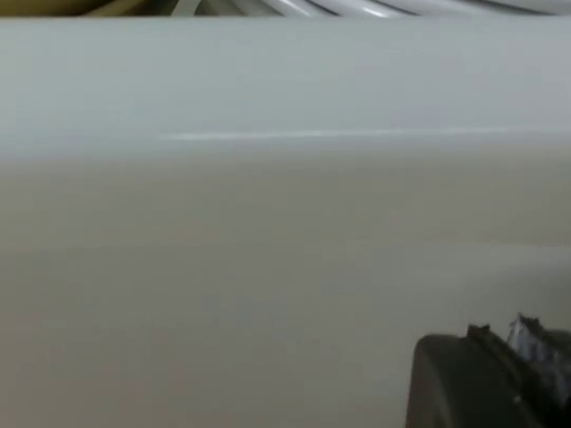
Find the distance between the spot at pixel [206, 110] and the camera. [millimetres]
Close to 126 millimetres.
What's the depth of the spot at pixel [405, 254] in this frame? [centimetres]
The camera is 15.0 centimetres from the spot at pixel [405, 254].
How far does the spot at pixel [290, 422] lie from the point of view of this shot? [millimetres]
Depth: 192 millimetres.
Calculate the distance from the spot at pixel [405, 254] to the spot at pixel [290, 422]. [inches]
That's roughly 2.2 inches.
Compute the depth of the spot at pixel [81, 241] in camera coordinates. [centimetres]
I'd say 12.8 centimetres.
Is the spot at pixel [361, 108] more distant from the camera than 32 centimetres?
no
